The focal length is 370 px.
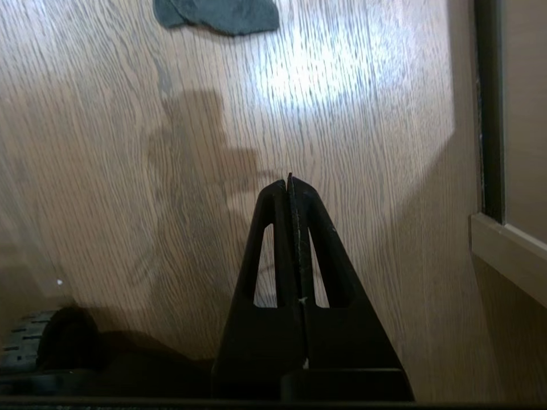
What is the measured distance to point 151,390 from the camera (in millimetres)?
464

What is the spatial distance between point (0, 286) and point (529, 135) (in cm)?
73.1

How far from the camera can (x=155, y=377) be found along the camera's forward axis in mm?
500

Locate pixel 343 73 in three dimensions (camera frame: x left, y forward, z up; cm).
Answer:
(-8.8, 47.1, 16.8)

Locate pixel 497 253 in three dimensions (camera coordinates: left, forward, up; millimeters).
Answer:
(-290, 486, -63)

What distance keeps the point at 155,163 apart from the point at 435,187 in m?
0.390

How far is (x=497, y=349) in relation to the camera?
616mm

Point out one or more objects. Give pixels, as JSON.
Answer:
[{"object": "cloth", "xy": [219, 14]}]

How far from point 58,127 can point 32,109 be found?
0.039m

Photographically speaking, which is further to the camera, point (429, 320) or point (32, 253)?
point (429, 320)

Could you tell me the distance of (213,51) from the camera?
0.455m

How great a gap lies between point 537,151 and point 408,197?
16.4 cm

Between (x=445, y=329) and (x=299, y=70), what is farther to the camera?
(x=445, y=329)

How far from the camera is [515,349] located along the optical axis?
61.8cm

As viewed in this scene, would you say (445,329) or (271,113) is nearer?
(271,113)

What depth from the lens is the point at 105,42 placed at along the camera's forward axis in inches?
17.54

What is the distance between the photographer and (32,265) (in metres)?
0.526

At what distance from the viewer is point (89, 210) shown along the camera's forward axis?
1.661 feet
